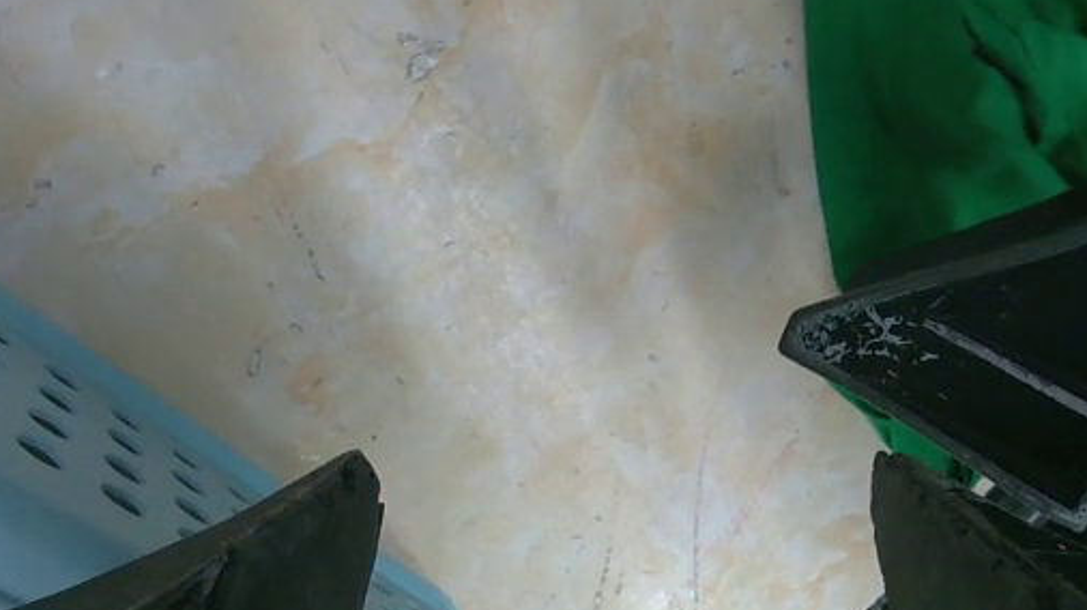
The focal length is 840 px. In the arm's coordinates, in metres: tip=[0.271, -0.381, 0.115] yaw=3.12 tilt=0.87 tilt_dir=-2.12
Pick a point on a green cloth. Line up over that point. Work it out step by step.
Green cloth: at (999, 44)
Going straight down, the gripper lands at: (449, 392)
Offset right in the picture ~ 0.200 m
Offset up in the picture ~ 0.109 m
Picture right, in the arm's axes = (cos(yaw), sin(yaw)) = (cos(3.12), sin(3.12)) = (-1.000, 0.022)
Picture up, in the arm's axes = (-sin(yaw), cos(yaw)) = (-0.022, -1.000)
Move = offset right * picture right + offset up * picture up = 0.200 * (-1.000, 0.022) + 0.109 * (-0.022, -1.000) = (-0.202, -0.105) m
New position = tip + move = (0.271, -0.381) + (-0.202, -0.105) = (0.069, -0.486) m
Length of the move = sqrt((-0.202)**2 + (-0.105)**2) = 0.228 m
Lined up to begin with (within 0.02 m)? 0.228 >= 0.02, so no
